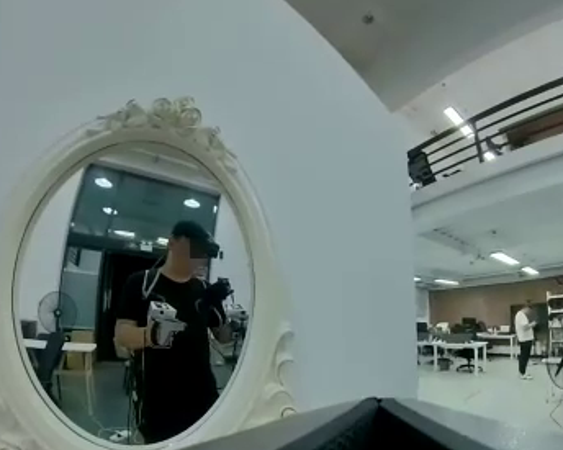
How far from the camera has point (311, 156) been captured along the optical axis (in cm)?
69.8

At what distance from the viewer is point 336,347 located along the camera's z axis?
56.0cm

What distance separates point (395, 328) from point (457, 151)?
2864 mm

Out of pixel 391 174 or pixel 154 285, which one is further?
pixel 391 174

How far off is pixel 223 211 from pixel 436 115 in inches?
207.41

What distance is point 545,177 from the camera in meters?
1.423

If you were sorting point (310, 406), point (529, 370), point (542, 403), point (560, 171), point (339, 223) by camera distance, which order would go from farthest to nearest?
point (529, 370)
point (542, 403)
point (560, 171)
point (339, 223)
point (310, 406)

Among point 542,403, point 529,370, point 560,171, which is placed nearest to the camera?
point 560,171

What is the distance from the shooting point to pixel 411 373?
655 millimetres

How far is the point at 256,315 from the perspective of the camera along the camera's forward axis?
49.9cm

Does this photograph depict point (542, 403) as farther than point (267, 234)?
Yes

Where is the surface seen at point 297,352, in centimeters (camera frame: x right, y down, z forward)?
(2.1, 28.2, 51.0)

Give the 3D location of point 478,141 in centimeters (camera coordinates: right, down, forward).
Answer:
(222.5, -115.0, 232.4)

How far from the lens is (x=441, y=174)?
2.826m

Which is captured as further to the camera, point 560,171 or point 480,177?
point 480,177

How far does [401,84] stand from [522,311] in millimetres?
4989

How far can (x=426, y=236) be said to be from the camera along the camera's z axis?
10.603ft

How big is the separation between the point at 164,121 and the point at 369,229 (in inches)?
23.47

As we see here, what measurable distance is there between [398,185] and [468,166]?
7.242 feet

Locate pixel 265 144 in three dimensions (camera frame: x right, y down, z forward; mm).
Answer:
(-42, -195, 631)

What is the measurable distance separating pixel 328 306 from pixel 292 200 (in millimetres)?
280

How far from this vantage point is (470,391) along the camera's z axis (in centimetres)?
253.3

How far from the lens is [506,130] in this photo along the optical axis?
2037mm
